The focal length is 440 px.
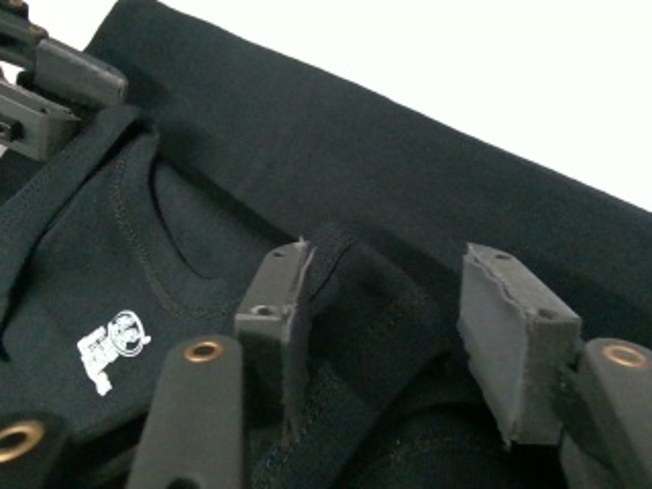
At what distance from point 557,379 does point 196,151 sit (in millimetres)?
182

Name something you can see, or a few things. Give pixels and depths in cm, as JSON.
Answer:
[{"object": "ridge", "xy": [359, 276], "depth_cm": 11.5}]

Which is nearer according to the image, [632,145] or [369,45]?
[632,145]

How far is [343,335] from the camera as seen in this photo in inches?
3.99

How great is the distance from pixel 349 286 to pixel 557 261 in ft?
0.212

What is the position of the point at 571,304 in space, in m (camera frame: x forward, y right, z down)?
(0.123, 0.070, 0.017)

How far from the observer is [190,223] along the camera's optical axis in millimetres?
180

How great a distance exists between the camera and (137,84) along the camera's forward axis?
0.250m

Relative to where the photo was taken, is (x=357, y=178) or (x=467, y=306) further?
(x=357, y=178)

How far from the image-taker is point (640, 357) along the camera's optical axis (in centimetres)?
6.3

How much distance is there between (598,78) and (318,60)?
0.387 ft

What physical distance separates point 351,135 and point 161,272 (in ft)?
0.303

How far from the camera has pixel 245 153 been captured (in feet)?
0.646

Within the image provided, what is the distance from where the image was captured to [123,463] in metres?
0.058

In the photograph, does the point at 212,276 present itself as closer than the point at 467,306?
No

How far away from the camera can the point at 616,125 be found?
0.144 meters

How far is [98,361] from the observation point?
0.170 metres

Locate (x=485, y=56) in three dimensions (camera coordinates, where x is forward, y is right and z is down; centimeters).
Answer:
(17.5, 6.5, -7.6)
